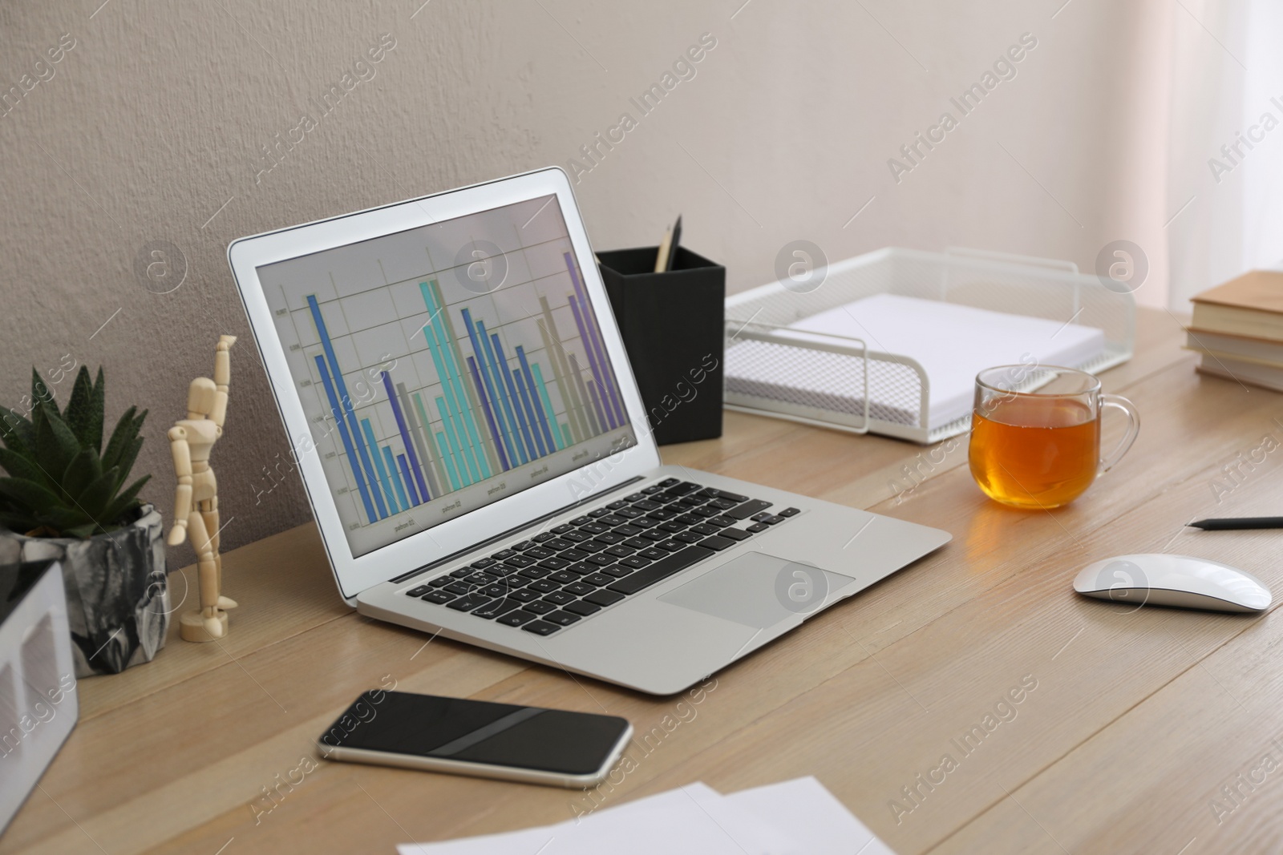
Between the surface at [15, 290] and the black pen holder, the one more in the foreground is the surface at [15, 290].
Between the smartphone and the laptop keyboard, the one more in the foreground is the smartphone.
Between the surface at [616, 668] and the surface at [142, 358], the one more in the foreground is the surface at [616, 668].
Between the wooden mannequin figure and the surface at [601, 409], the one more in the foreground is the wooden mannequin figure.
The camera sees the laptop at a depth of 985 millimeters.
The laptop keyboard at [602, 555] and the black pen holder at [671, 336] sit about 210 millimeters from each other.
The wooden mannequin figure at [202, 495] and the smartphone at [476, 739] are 198 millimeters apart.
